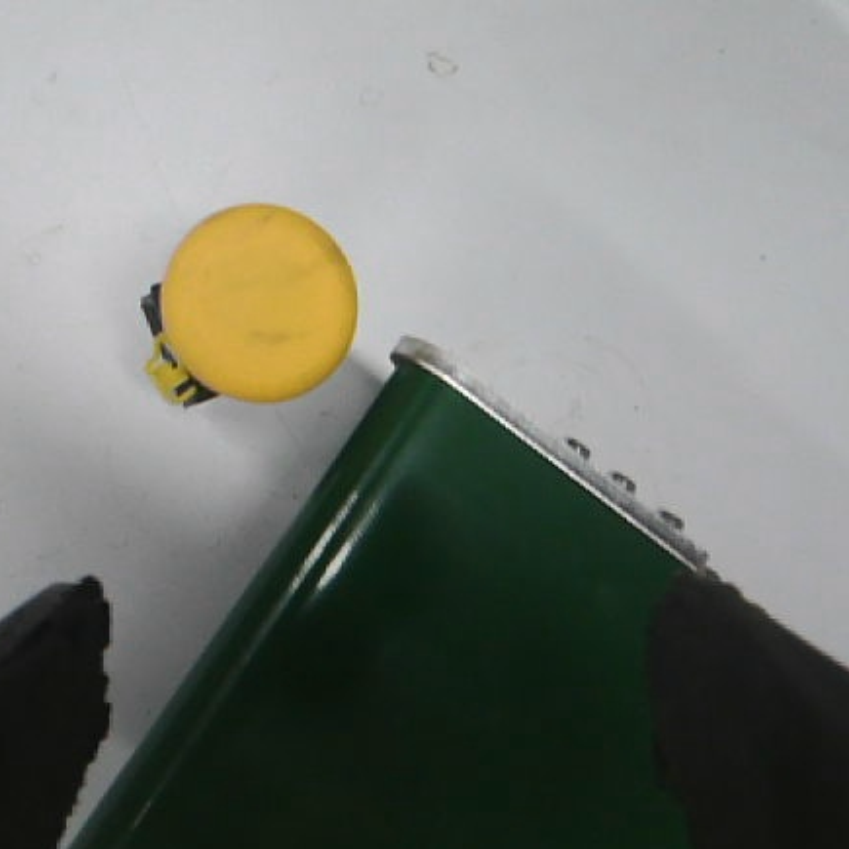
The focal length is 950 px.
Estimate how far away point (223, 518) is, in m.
0.256
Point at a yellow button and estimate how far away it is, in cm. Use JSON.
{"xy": [260, 297], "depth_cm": 18.5}
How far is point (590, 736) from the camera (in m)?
0.209
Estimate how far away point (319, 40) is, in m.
0.265
